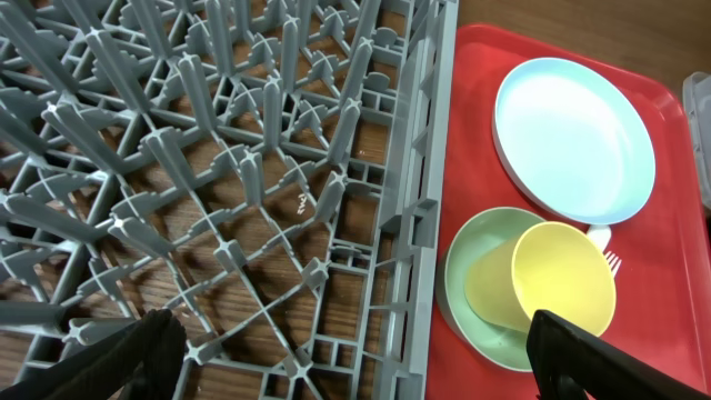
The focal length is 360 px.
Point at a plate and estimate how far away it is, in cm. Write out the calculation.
Position in the image: (571, 137)
Edges: (503, 81), (643, 204)
Span in pixels = sqrt((643 - 503)^2 + (204 - 81)^2) = 186 px
Physical span: about 18.2 cm
Distance from the camera = focal length * physical span / span in pixels = 360 * 18.2 / 186 = 35.2 cm
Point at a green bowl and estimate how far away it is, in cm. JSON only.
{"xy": [502, 222], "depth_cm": 29.8}
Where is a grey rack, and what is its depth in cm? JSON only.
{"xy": [114, 66], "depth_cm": 22.8}
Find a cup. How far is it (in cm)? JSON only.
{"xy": [544, 272], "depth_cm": 27.3}
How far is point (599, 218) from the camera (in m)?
0.340
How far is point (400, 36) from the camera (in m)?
0.376
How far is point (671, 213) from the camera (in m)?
0.381
